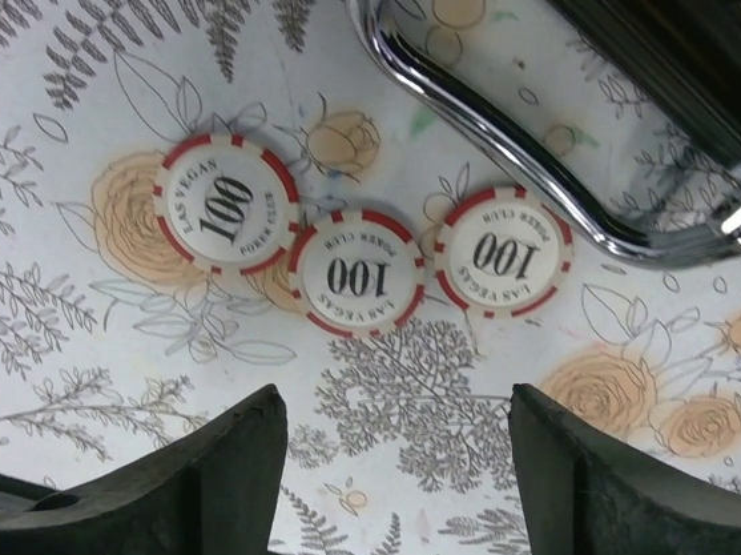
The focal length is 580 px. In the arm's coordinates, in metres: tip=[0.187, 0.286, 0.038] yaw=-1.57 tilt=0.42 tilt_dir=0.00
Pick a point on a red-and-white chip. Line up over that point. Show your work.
Red-and-white chip: at (358, 265)
Spot straight below the gripper: (398, 334)
Gap right in the picture: about -0.011 m
Gap up in the picture: about 0.024 m
Picture right, in the arm's axes = (cos(yaw), sin(yaw)) = (cos(-1.57), sin(-1.57)) = (0.001, -1.000)
Picture up, in the arm's axes = (-sin(yaw), cos(yaw)) = (1.000, 0.001)
Move = gap right * picture right + gap up * picture up = -0.011 * (0.001, -1.000) + 0.024 * (1.000, 0.001) = (0.024, 0.011) m
Goal = tip + move = (0.187, 0.286) + (0.024, 0.011) = (0.211, 0.297) m
Distance to move = sqrt(0.024^2 + 0.011^2) = 0.026 m
Lined up before moving (within 0.02 m)? 0.026 >= 0.02, so no
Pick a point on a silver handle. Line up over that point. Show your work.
Silver handle: at (691, 246)
Spot straight below the gripper: (398, 334)
Gap right in the picture: about 0.075 m
Gap up in the picture: about 0.035 m
Picture right, in the arm's axes = (cos(yaw), sin(yaw)) = (cos(-1.57), sin(-1.57)) = (0.001, -1.000)
Picture up, in the arm's axes = (-sin(yaw), cos(yaw)) = (1.000, 0.001)
Move = gap right * picture right + gap up * picture up = 0.075 * (0.001, -1.000) + 0.035 * (1.000, 0.001) = (0.035, -0.075) m
Goal = tip + move = (0.187, 0.286) + (0.035, -0.075) = (0.222, 0.211) m
Distance to move = sqrt(0.035^2 + (-0.075)^2) = 0.083 m
Lined up before moving (within 0.02 m)? 0.083 >= 0.02, so no
